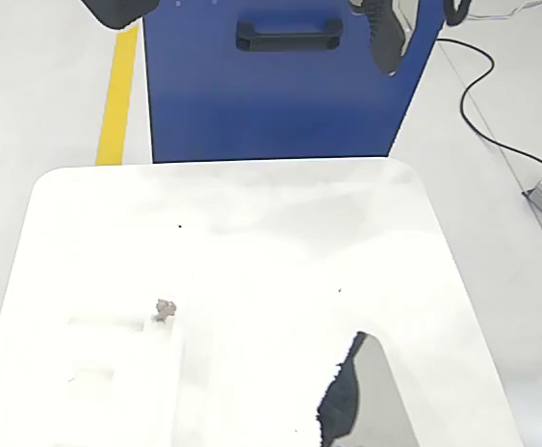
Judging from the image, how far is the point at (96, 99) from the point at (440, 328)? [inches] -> roughly 66.9 inches
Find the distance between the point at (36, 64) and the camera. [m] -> roughly 2.061 metres
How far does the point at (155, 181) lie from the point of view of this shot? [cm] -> roughly 74.3 centimetres
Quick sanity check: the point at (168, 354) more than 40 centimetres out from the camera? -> yes
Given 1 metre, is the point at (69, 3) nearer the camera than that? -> no
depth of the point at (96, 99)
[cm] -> roughly 190.6 centimetres
